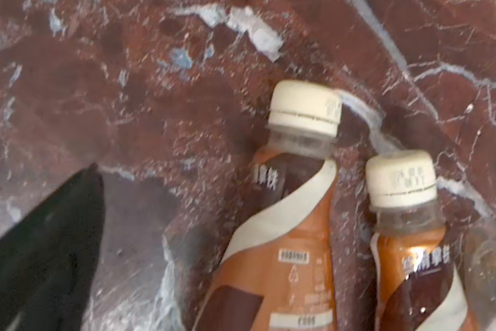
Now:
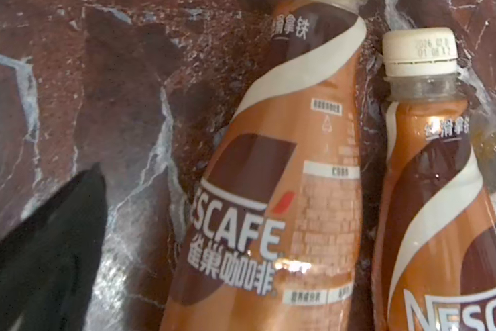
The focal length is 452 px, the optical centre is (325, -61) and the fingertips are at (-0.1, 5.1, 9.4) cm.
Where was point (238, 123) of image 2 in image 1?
[221, 272]
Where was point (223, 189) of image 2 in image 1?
out of view
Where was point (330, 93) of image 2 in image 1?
[297, 242]
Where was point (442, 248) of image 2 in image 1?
out of view
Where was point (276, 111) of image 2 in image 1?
[249, 264]
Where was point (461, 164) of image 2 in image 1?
[443, 296]
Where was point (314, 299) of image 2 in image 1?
out of view
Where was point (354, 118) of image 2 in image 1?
[325, 262]
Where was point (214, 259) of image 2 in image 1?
out of view
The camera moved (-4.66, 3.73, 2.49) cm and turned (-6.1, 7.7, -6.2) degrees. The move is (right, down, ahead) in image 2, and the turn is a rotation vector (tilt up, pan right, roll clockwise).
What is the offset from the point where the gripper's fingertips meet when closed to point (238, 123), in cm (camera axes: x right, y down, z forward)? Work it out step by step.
Match in image 1: (221, 272)
Lens distortion: small
With the camera's turn undone = (221, 272) rotated by (6.1, -7.7, 6.2) degrees = (132, 200)
Shift in x = 132 − 238 = -106 px
Pixels from centre = 132 − 325 = -193 px
Depth = (focal length × move right − pixels from centre × move ahead) / shift = (452 × (-4.66) − (-193) × 2.49) / (-106) = (-2106.32 − (-480.57)) / (-106) = -1625.75 / (-106) = 15.3 cm
Right of the camera ≈ -3.0 cm
Down from the camera ≈ 5.8 cm
Offset = (right, down, depth) − fingertips = (-3.0, 5.8, 15.3) − (-0.1, 5.1, 9.4) = (-2.9, 0.7, 5.9) cm
Between the fingers? no
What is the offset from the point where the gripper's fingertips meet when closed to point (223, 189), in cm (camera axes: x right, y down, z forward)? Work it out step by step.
Match in image 1: out of view, so can't triangulate
Estimated depth ≈ 14.1 cm
Right of the camera ≈ -3.2 cm
Down from the camera ≈ 7.3 cm
Offset = (right, down, depth) − fingertips = (-3.2, 7.3, 14.1) − (-0.1, 5.1, 9.4) = (-3.1, 2.2, 4.7) cm
Between the fingers? no
